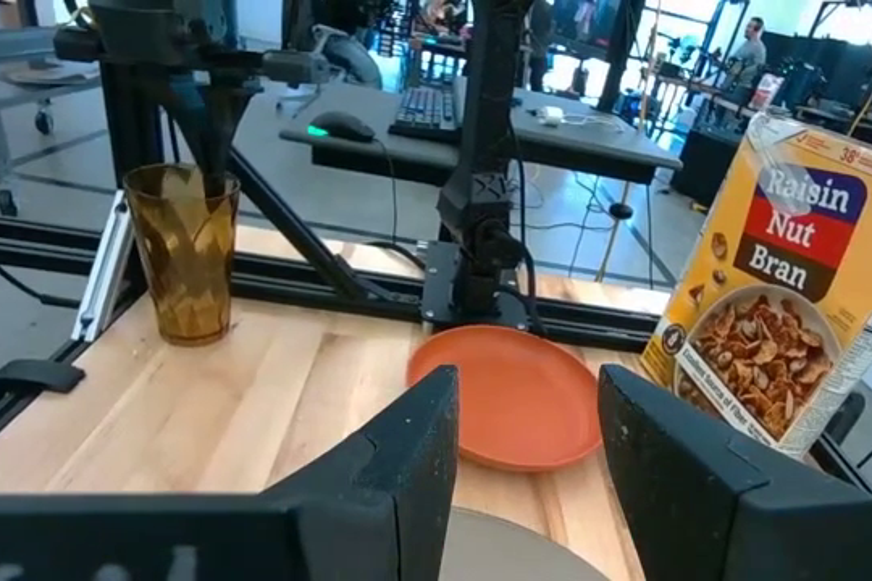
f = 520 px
Question: What's the sideways correction so the jaws line up with the cup? Answer in cm. Number only. Count right as positive.
Answer: -27.1

Question: Tell me the along-axis distance from the gripper's tips to the cup. Answer in cm. Number only.
Answer: 34.4

